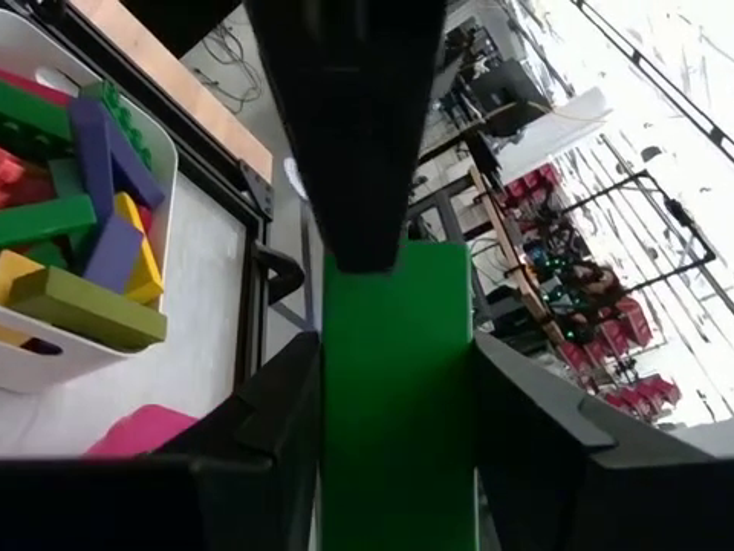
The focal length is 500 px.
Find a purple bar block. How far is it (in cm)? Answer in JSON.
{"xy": [115, 253], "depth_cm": 27.1}
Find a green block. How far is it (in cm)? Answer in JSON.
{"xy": [398, 461], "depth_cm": 9.5}
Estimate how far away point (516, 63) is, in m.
3.703
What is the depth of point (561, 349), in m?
3.576
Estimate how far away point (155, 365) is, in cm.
37.3
